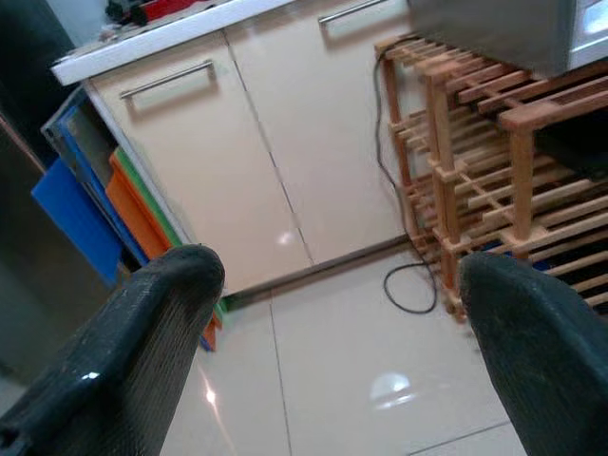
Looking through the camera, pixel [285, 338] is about 1069 mm away.
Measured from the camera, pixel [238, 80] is 836 mm away.
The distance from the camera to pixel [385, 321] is 1013 mm.
